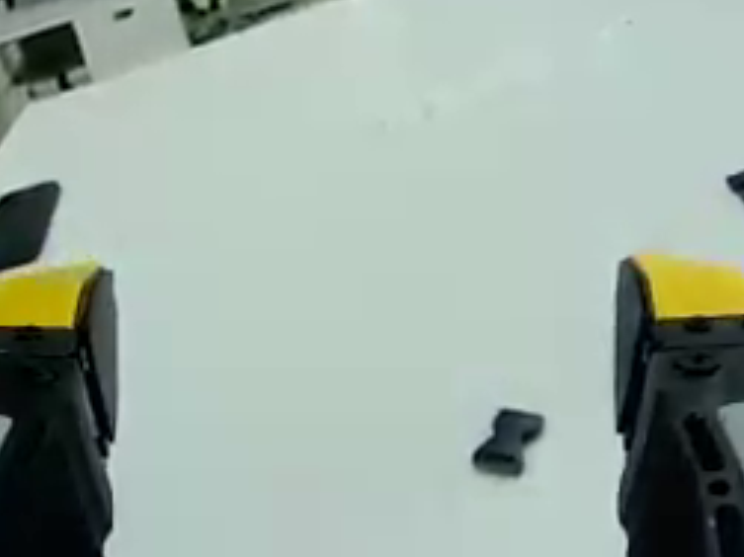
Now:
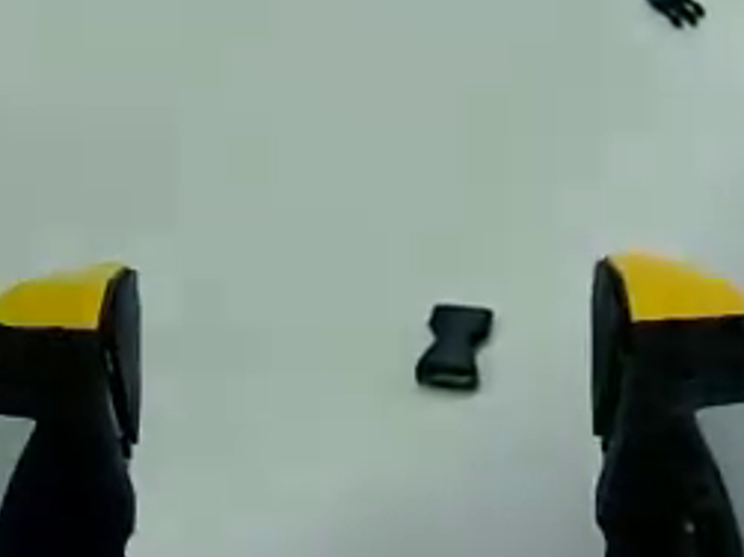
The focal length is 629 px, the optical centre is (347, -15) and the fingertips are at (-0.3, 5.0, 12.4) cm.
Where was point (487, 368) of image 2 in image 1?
[533, 459]
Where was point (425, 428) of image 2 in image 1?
[471, 501]
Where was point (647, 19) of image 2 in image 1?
[724, 198]
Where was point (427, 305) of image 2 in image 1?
[491, 409]
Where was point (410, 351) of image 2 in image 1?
[469, 443]
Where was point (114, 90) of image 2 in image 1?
[259, 228]
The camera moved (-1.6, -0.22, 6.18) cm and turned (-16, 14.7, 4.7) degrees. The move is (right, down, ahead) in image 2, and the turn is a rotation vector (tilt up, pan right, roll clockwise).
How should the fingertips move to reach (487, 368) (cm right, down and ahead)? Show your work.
Match in image 1: (533, 459)
Lens distortion: too large to triangulate
Depth by eye: about 16.3 cm
Right of the camera: about 4.3 cm
Down from the camera: about 11.7 cm
From the fingertips = (right, down, depth) - fingertips = (4.3, 11.7, 16.3) - (-0.3, 5.0, 12.4) = (4.6, 6.7, 3.9) cm
If I closed now, would that point be between the fingertips? no
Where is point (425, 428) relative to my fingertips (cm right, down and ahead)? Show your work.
Match in image 1: (471, 501)
Lens distortion: too large to triangulate
Depth by eye: about 15.1 cm
Right of the camera: about 2.3 cm
Down from the camera: about 13.1 cm
From the fingertips = (right, down, depth) - fingertips = (2.3, 13.1, 15.1) - (-0.3, 5.0, 12.4) = (2.6, 8.1, 2.7) cm
If I closed now, would that point be between the fingertips? no
